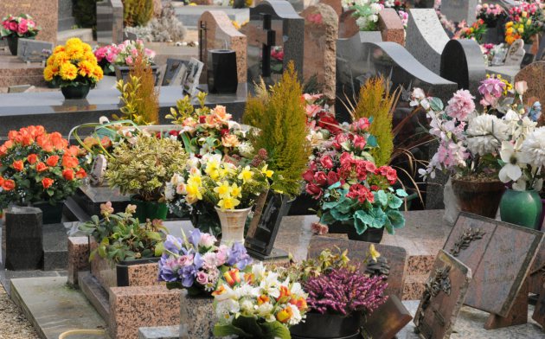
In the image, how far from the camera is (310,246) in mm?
5031

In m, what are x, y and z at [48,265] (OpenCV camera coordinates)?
(-1.47, 0.63, 6.56)

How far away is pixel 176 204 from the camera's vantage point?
560 cm

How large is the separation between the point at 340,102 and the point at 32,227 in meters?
3.75

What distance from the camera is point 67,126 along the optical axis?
391 inches

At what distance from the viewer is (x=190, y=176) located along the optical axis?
539 cm

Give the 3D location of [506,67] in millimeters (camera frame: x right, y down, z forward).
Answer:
(3726, -1632, 15938)

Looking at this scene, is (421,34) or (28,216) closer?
(28,216)

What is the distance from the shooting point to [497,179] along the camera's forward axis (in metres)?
6.21

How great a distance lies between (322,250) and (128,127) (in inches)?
123

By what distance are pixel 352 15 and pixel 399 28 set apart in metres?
1.35

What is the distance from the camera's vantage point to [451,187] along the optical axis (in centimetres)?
638

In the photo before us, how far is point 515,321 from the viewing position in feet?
15.6

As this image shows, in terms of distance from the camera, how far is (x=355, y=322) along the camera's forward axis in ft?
14.3

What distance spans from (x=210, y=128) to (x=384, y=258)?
10.1ft

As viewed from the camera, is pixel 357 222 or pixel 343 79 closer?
pixel 357 222

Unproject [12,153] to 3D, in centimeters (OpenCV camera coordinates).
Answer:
(-178, -11, 685)

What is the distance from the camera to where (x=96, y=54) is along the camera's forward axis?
41.4ft

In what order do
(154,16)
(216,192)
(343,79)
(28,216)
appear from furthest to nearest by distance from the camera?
1. (154,16)
2. (343,79)
3. (28,216)
4. (216,192)

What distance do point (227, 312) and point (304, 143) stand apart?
2.65 m

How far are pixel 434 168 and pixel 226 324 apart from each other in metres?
2.97

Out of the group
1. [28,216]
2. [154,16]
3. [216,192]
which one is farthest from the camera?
[154,16]
